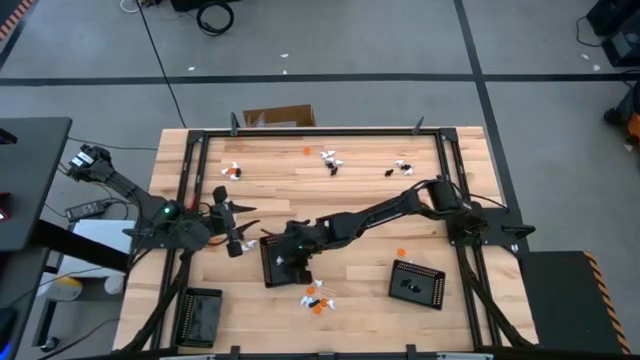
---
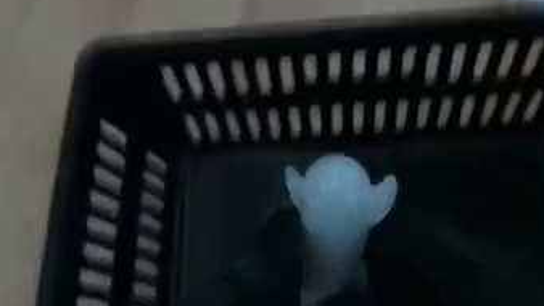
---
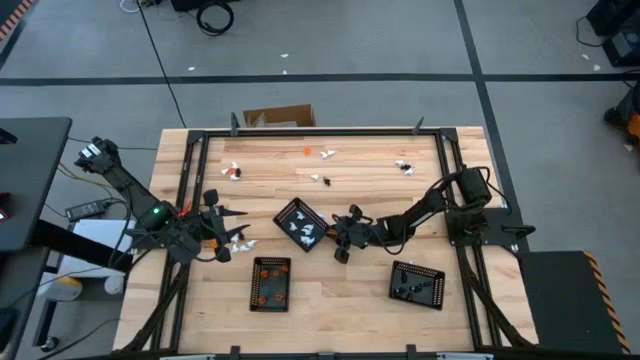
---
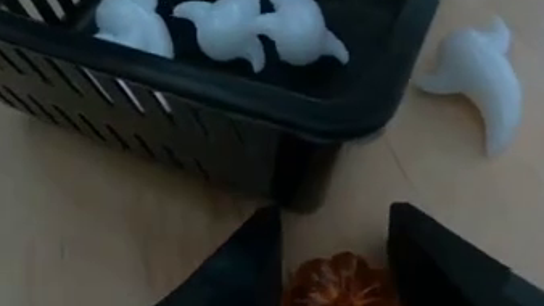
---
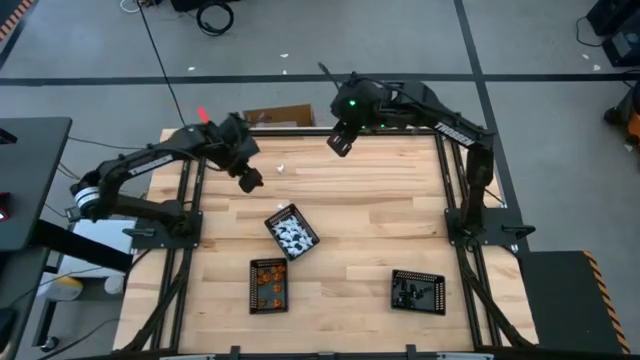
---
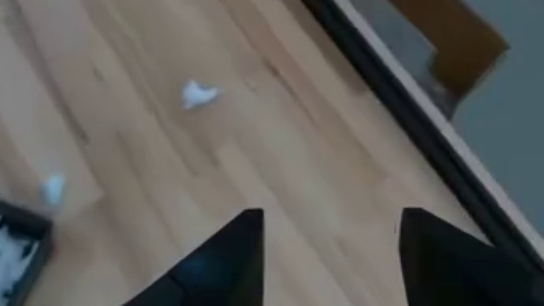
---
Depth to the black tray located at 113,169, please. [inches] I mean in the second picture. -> 6.1
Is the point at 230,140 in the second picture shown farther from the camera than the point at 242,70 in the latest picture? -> Nope.
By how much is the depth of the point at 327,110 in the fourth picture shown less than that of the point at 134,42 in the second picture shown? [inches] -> 3.3
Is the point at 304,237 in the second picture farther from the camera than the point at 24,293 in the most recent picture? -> Nope.
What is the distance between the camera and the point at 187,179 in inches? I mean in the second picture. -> 7.4
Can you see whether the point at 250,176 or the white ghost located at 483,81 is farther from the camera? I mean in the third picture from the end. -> white ghost located at 483,81
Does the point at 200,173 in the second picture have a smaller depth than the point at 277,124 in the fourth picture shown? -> Nope.
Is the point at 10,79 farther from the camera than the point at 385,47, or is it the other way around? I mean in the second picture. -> point at 10,79
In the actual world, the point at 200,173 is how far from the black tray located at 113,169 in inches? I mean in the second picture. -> 1.6
